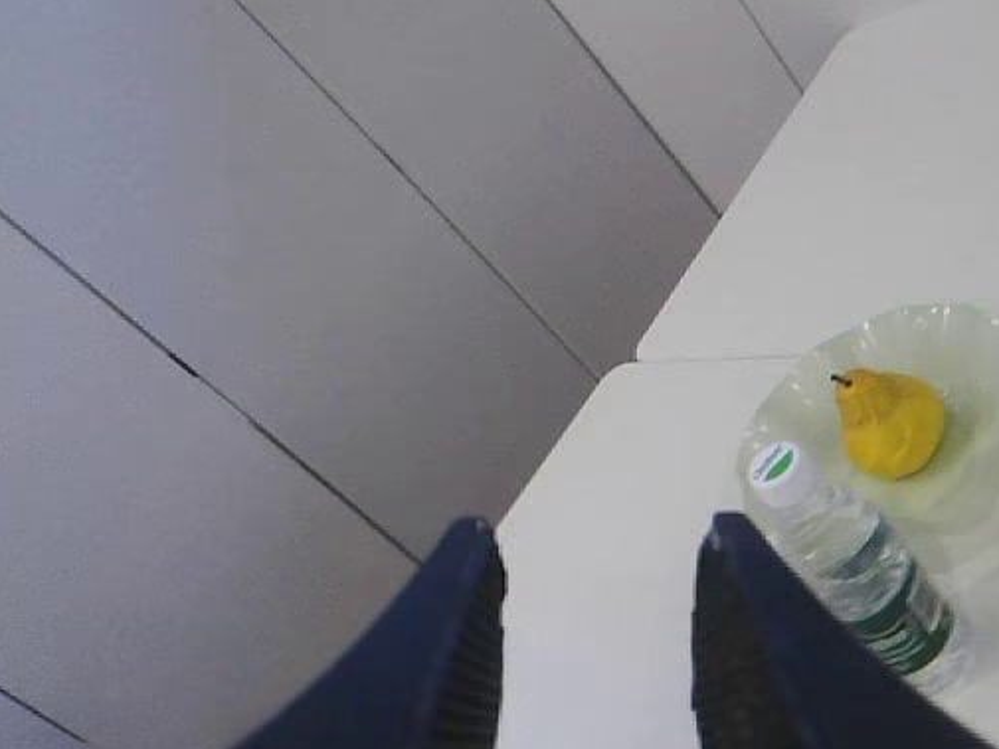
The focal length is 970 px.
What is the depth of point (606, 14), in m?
1.623
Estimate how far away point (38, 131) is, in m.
1.183
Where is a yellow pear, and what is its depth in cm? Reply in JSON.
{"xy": [893, 412], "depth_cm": 65.7}
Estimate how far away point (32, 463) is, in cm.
116.6
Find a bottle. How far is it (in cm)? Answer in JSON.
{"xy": [835, 540], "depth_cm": 50.2}
